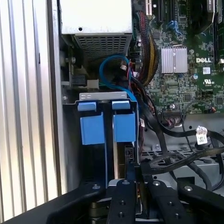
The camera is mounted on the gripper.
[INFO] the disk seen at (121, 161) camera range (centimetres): 18
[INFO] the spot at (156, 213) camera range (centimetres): 9
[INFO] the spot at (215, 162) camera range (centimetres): 24
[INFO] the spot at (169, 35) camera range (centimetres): 30
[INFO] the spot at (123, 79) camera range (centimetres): 24
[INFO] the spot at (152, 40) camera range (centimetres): 23
